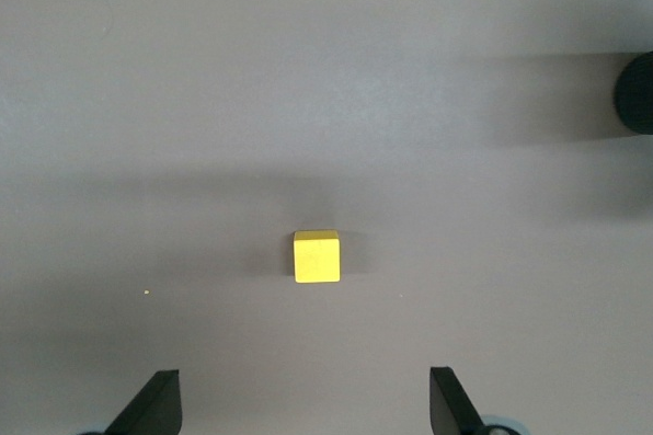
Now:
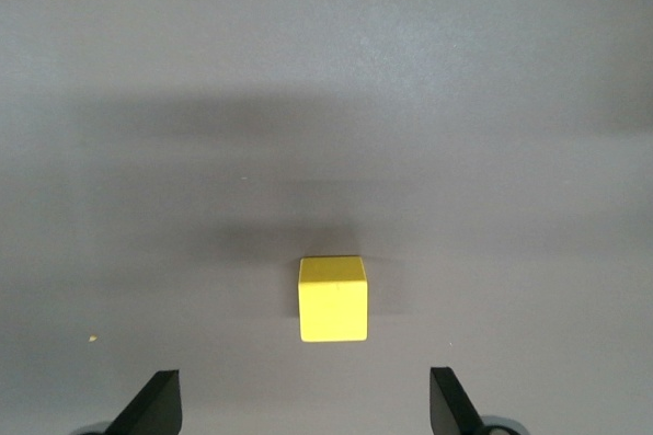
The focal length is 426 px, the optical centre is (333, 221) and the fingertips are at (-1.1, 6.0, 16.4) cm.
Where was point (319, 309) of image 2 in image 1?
[306, 258]
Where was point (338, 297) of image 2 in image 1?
[319, 250]
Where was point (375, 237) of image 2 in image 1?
[344, 216]
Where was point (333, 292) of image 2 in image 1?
[316, 246]
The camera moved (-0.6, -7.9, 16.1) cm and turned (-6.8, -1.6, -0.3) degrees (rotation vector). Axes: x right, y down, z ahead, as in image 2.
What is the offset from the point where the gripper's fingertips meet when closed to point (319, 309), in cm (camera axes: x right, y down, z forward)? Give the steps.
Match in image 1: (306, 258)
Lens distortion: small
Without the rotation = (306, 258) rotated by (6.8, 1.6, 0.3) degrees = (318, 207)
Disparity in y = 207 - 309 = -102 px
Pixels from centre = 207 - 221 = -14 px
Depth = (focal length * move down - pixels from centre * move ahead) / disparity = (426 * (-7.9) - (-14) * 16.1) / (-102) = (-3365.4 - (-225.4)) / (-102) = -3140 / (-102) = 30.8 cm
Right of the camera = (x - centre x) * depth / focal length = (319 - 333) * 30.8 / 426 = -1.0 cm
Down from the camera = (y - centre y) * depth / focal length = (309 - 221) * 30.8 / 426 = 6.4 cm
Offset = (right, down, depth) - fingertips = (-1.0, 6.4, 30.8) - (-1.1, 6.0, 16.4) = (0.1, 0.4, 14.4) cm
Between the fingers? no
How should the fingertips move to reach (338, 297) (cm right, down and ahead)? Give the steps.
Match in image 1: (319, 250)
Lens distortion: small
Without the rotation = (319, 250) rotated by (6.8, 1.6, 0.3) degrees = (331, 199)
Disparity in y = 199 - 297 = -98 px
Pixels from centre = 199 - 221 = -22 px
Depth = (focal length * move down - pixels from centre * move ahead) / disparity = (426 * (-7.9) - (-22) * 16.1) / (-98) = (-3365.4 - (-354.2)) / (-98) = -3011.2 / (-98) = 30.7 cm
Right of the camera = (x - centre x) * depth / focal length = (338 - 333) * 30.7 / 426 = 0.4 cm
Down from the camera = (y - centre y) * depth / focal length = (297 - 221) * 30.7 / 426 = 5.5 cm
Offset = (right, down, depth) - fingertips = (0.4, 5.5, 30.7) - (-1.1, 6.0, 16.4) = (1.5, -0.5, 14.3) cm
Between the fingers? no
